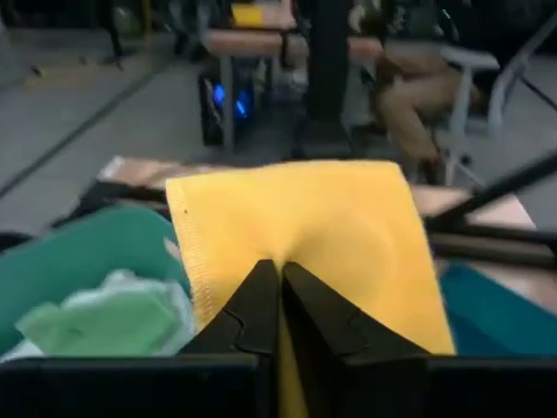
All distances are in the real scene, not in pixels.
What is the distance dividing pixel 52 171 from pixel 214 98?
1120 millimetres

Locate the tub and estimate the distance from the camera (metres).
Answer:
(13, 308), 0.376 metres

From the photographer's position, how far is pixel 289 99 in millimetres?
2747

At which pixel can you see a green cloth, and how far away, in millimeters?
[105, 325], 342 millimeters

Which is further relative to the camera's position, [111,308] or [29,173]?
[29,173]

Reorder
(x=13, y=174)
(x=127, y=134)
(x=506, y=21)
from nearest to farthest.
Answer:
(x=506, y=21), (x=13, y=174), (x=127, y=134)

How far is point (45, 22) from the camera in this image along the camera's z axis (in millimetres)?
4533

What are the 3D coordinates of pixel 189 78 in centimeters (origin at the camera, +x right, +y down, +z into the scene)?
(-87.9, -128.6, 364.5)

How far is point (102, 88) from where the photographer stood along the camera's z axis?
3.409 m

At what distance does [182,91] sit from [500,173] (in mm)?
2588

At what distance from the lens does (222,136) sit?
250.6 centimetres

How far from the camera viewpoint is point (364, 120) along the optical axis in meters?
2.839

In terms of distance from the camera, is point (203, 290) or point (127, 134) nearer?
point (203, 290)

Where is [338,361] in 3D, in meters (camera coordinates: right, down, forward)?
(0.009, 0.024, 0.059)

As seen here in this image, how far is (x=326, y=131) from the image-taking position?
1.539ft

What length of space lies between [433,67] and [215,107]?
124.8 centimetres

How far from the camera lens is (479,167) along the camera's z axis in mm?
2405

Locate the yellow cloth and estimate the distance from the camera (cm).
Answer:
[326,238], 12.4 cm

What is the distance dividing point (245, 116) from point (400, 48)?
3.268ft

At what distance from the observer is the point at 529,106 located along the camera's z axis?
3243 millimetres
